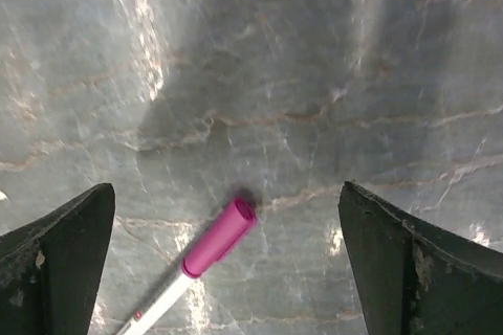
Are the gripper fingertips closer than 0.72 centimetres to the marker located at (237, 219)? Write 1 for yes and 0 for no. 0
